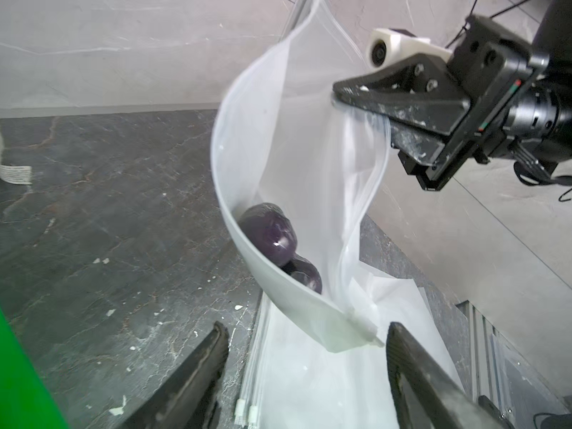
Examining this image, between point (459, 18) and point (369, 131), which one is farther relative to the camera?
point (459, 18)

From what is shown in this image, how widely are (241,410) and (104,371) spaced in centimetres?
12.4

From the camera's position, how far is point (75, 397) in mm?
207

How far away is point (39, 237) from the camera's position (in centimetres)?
25.7

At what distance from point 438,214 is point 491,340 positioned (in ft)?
0.94

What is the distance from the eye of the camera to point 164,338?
0.25 metres

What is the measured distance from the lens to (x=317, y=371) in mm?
297

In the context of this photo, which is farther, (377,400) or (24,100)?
(24,100)

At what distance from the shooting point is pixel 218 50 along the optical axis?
19.03 inches

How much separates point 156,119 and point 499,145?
0.47 m

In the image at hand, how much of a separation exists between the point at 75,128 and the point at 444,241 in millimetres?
719

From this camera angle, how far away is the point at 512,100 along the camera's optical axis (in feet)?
0.41

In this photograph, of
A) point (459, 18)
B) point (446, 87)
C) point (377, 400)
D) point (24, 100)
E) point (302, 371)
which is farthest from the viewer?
point (459, 18)

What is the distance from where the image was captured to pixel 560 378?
0.51 m

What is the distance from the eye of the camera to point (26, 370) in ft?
0.45

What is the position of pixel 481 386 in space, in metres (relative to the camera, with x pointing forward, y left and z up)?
(0.413, -0.354, -0.291)

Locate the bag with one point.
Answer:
(299, 148)

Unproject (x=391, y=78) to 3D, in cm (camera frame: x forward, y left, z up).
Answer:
(15.6, -7.3, 8.8)
